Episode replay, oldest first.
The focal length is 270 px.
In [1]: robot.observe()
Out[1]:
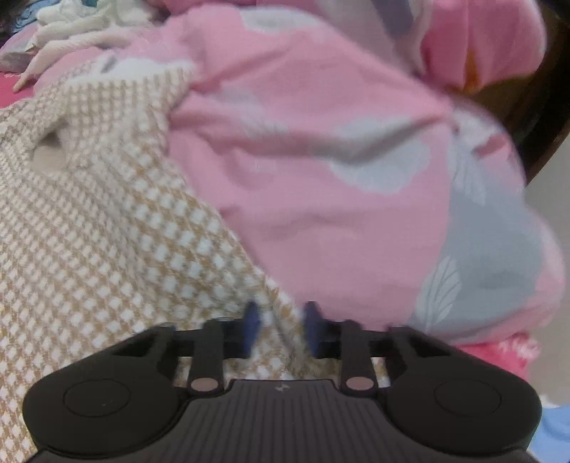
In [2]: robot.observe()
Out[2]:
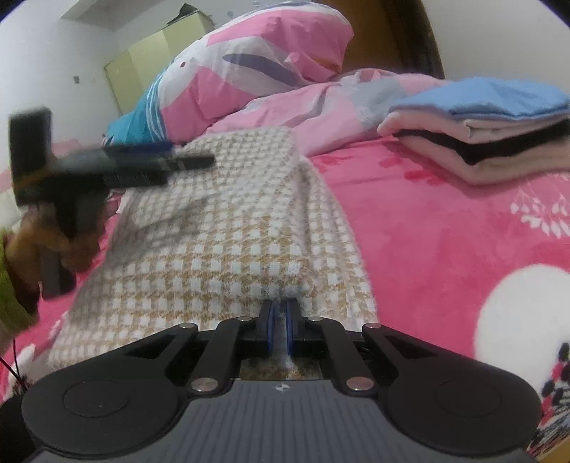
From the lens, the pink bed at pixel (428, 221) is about 226 millimeters away.
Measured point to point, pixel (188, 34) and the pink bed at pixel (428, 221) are 2362 millimeters apart.
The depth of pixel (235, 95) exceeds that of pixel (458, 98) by 475 millimeters.
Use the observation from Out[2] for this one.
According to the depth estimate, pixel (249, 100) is 688 millimeters from the camera.
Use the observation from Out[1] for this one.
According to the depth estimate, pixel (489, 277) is 179 millimeters from the camera.
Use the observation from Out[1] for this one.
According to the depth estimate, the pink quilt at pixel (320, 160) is 202 millimeters from the camera.
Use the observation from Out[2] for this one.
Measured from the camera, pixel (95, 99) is 1561 millimeters away.
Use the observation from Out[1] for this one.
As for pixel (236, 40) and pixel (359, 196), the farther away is pixel (236, 40).
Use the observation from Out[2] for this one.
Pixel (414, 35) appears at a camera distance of 1402 millimeters.
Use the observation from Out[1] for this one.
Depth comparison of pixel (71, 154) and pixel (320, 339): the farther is pixel (71, 154).
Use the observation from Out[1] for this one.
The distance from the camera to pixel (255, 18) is 232 millimeters.
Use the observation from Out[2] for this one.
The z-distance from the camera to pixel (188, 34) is 1570 millimeters.
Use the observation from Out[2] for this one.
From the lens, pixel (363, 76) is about 668 millimeters away.
